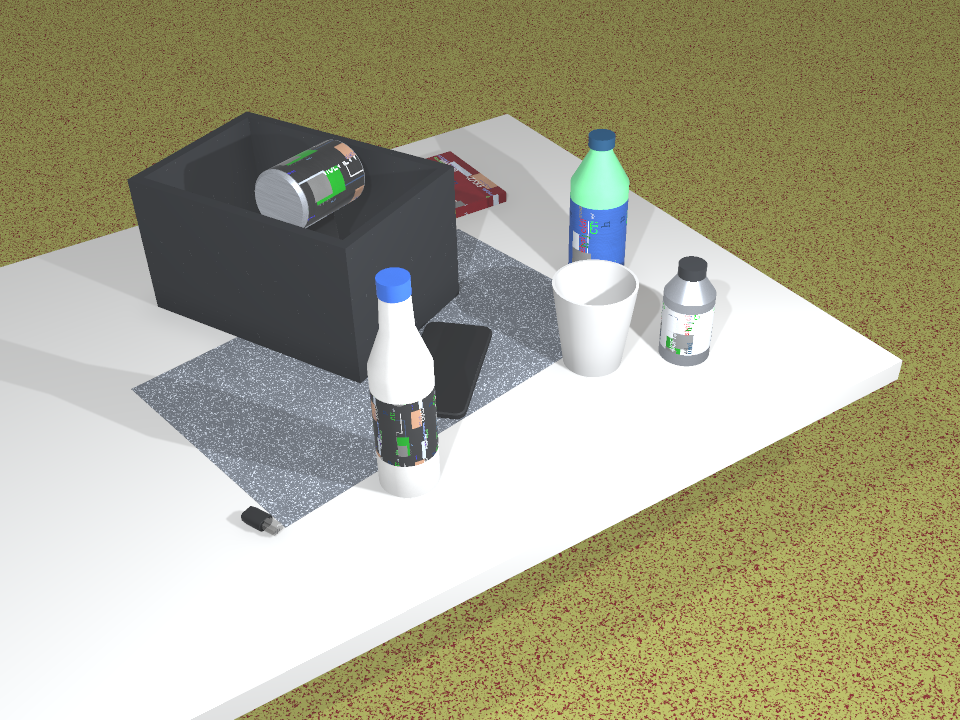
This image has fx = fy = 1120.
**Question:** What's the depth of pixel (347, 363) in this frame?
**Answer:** 3.9 ft

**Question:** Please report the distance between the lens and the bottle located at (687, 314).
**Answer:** 3.9 ft

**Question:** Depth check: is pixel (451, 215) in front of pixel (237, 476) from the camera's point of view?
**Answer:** no

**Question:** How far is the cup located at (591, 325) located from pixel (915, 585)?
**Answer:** 3.4 ft

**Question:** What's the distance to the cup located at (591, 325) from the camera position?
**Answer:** 3.8 ft

